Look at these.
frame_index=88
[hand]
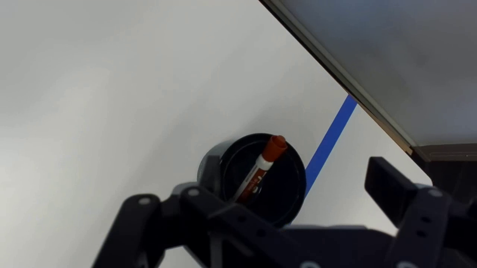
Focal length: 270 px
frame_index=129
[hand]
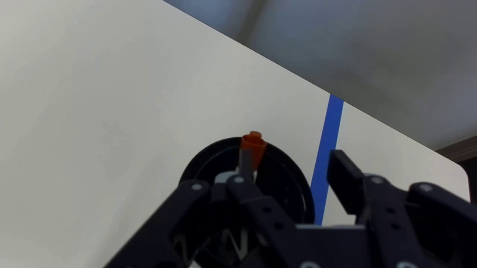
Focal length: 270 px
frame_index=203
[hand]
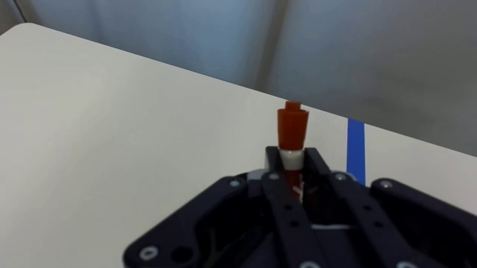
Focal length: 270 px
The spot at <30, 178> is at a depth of 10.7 in.
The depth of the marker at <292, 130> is 6.5 in.
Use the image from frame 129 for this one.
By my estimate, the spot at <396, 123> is 52.8 in from the camera.
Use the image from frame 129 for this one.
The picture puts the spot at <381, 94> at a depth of 48.2 in.
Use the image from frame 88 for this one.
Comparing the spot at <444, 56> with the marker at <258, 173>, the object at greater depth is the spot at <444, 56>.
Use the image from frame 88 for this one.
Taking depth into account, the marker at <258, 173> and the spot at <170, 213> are 7.2 in apart.
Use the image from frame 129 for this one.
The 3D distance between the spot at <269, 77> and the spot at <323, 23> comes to 31.6 in.
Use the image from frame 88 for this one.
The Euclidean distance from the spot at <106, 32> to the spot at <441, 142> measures 64.9 in.
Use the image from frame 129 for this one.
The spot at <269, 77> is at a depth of 14.5 in.
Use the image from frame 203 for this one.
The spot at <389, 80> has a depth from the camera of 42.2 in.
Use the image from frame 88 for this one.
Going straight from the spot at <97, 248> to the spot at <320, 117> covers 13.5 in.
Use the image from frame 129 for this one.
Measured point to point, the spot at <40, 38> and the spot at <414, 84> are 49.4 in apart.
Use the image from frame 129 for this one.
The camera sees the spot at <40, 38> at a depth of 11.1 in.
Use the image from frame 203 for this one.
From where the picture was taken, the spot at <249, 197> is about 4.7 in away.
